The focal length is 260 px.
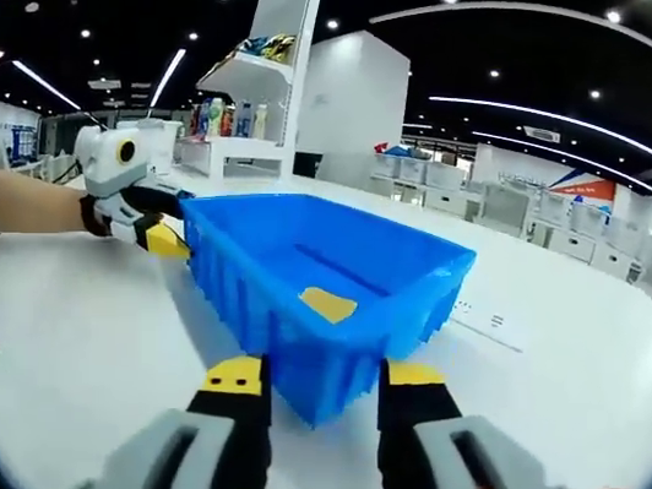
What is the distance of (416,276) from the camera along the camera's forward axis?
21.5 centimetres

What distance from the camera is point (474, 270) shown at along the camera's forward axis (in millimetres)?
349

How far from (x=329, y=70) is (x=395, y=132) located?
1.226 metres

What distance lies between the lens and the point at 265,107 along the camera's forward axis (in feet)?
3.480

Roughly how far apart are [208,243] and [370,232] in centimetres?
15.0

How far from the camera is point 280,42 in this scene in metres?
0.923

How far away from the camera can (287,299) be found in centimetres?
9.8

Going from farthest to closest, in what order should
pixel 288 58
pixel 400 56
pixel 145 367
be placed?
pixel 400 56
pixel 288 58
pixel 145 367

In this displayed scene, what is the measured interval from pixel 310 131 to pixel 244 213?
10.144ft

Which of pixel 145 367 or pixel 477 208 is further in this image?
pixel 477 208

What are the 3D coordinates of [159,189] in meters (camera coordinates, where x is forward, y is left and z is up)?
(0.250, 0.193, 0.062)

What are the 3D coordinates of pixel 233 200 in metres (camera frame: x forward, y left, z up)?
(0.253, 0.096, 0.045)

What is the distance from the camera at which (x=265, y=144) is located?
3.429 feet

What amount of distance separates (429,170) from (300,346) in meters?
2.491

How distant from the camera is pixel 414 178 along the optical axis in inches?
93.62

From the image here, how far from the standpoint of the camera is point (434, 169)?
221.6 cm

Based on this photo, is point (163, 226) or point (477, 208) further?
point (477, 208)

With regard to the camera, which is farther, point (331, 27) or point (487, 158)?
point (487, 158)

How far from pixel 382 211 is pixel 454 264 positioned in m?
0.550

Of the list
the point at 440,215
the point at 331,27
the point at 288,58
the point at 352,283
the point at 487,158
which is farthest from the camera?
the point at 487,158

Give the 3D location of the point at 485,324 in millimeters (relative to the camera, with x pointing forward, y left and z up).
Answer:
(215, -160, -82)

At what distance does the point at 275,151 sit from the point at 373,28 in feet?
9.116

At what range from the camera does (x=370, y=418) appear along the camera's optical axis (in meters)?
0.120
